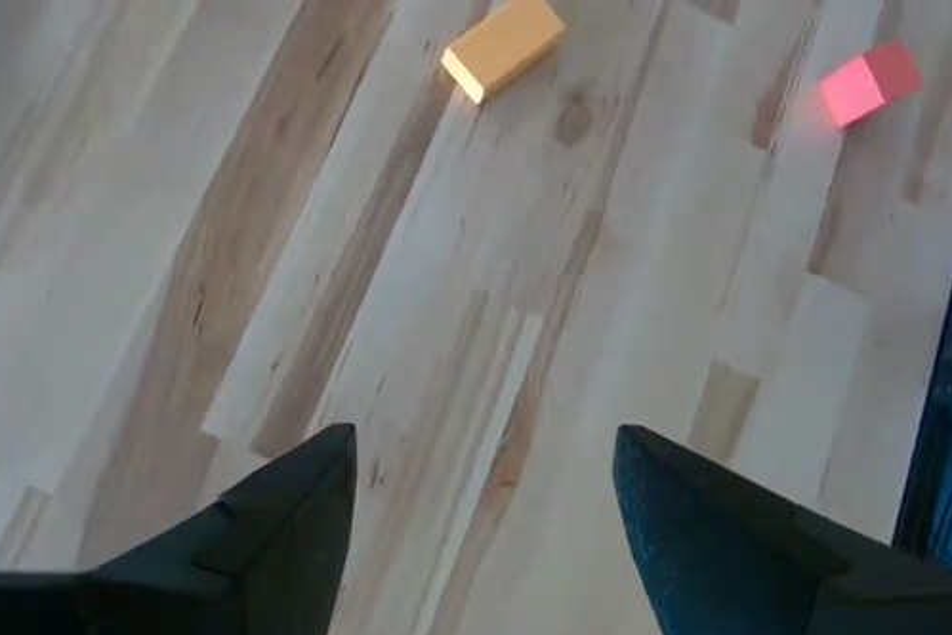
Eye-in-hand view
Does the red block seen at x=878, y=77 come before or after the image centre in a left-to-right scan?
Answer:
After
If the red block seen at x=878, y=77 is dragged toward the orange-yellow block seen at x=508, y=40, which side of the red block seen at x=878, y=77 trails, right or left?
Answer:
Right
